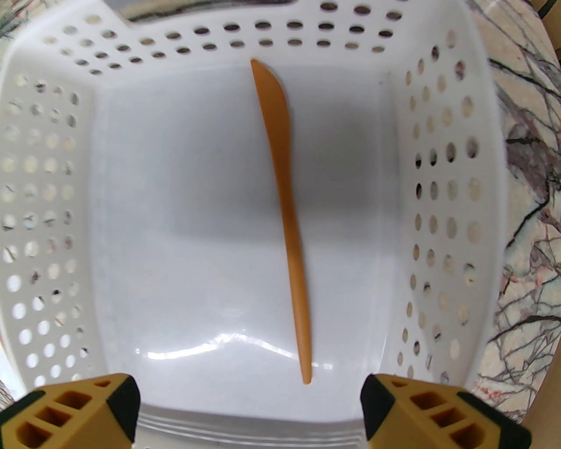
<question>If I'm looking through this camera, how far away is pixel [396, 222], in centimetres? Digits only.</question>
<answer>14.9</answer>
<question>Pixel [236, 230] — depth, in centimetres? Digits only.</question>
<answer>16.0</answer>
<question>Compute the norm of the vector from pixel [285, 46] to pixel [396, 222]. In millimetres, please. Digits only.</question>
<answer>112</answer>
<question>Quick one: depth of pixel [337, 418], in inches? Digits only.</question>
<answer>6.5</answer>
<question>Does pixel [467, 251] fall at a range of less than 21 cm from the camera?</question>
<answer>yes</answer>
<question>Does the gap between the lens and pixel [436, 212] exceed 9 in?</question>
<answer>no</answer>
